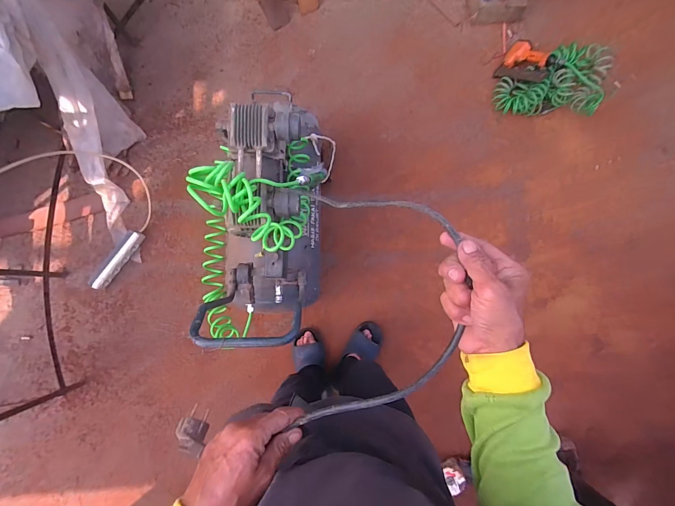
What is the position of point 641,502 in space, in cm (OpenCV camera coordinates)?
(113.9, 93.4, 123.4)

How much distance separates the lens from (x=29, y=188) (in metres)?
1.21

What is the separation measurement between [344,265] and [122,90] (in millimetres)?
1070

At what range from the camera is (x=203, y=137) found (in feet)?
4.18

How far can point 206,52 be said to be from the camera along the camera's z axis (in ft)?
4.28

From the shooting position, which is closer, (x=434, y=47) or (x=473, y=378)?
(x=473, y=378)

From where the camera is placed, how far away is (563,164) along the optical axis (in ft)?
4.26

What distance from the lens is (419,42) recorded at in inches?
53.53

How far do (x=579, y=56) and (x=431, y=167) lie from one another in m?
0.66

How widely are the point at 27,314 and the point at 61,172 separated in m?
0.51

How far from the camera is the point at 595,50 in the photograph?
1.20 m

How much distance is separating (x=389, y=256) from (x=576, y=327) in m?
0.79

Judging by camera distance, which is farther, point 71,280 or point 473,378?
point 71,280

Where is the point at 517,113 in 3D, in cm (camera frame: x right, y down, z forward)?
(68.9, -53.3, 126.1)

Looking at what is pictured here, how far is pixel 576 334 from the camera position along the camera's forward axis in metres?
1.29

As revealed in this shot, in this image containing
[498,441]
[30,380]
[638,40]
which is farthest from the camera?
[638,40]

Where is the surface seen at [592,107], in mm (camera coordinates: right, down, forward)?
(885, -504, 1143)

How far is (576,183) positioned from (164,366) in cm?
169.9

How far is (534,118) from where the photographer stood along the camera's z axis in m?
1.28

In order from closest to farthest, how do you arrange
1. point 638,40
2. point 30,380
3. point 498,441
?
point 498,441 < point 30,380 < point 638,40

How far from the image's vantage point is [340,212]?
1.22 meters

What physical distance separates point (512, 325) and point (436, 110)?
1.21m

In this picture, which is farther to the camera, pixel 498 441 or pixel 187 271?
pixel 187 271
